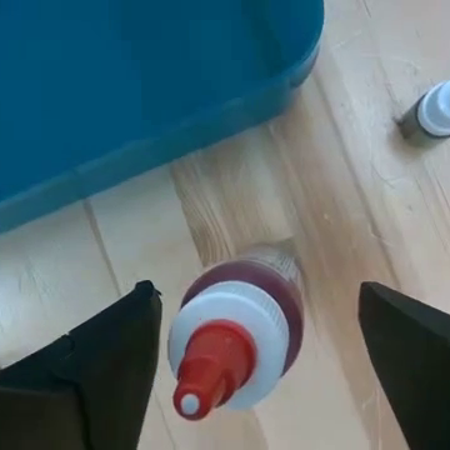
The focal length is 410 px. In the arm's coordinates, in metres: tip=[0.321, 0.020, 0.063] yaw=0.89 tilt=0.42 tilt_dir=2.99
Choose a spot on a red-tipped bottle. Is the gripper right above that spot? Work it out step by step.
Red-tipped bottle: at (234, 331)
Where the gripper would land: (262, 296)
Gap right in the picture ≈ -0.002 m
Gap up in the picture ≈ -0.003 m
Picture right, in the arm's axes = (cos(yaw), sin(yaw)) = (cos(0.89), sin(0.89)) = (0.629, 0.777)
Picture up, in the arm's axes = (-sin(yaw), cos(yaw)) = (-0.777, 0.629)
Move = gap right × picture right + gap up × picture up = -0.002 × (0.629, 0.777) + (-0.003) × (-0.777, 0.629) = (0.001, -0.003) m
New position = tip + move = (0.321, 0.020) + (0.001, -0.003) = (0.322, 0.017) m
Distance to move = √(0.001² + (-0.003)²) = 0.003 m
Lined up (within 0.02 m)? 0.003 < 0.02, so yes
